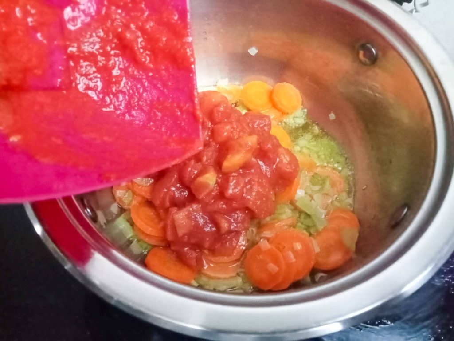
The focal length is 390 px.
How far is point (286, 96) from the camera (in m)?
0.287
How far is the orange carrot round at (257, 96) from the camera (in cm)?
29.0
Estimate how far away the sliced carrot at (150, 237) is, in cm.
23.2
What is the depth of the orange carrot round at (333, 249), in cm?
22.4
